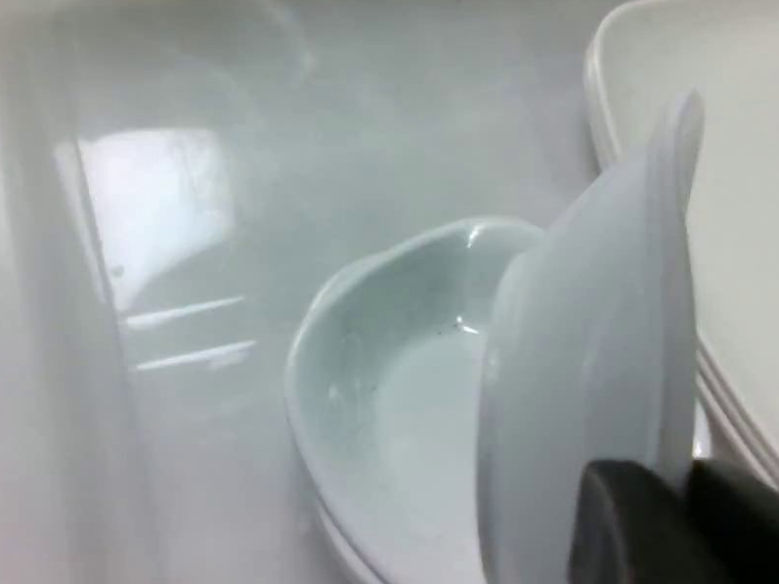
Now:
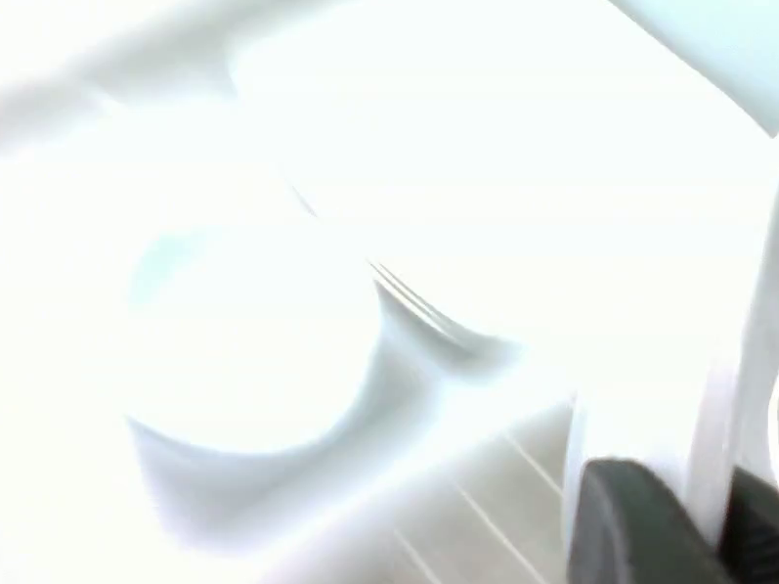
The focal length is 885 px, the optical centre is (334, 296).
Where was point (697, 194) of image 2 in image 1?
out of view
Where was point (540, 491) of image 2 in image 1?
out of view
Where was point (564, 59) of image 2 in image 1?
out of view
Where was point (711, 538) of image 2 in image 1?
on the gripper
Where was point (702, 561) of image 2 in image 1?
on the gripper
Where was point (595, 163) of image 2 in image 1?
out of view
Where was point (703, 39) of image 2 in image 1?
out of view
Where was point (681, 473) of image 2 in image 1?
on the gripper
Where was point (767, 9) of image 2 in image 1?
out of view
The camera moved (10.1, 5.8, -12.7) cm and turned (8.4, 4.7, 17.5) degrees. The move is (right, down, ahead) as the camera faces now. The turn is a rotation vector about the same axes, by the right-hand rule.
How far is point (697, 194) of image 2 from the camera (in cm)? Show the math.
Match in image 1: out of view, so can't triangulate
Estimated depth ~ 49.1 cm
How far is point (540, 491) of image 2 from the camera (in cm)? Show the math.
Match in image 1: out of view, so can't triangulate
Estimated depth ~ 42.7 cm
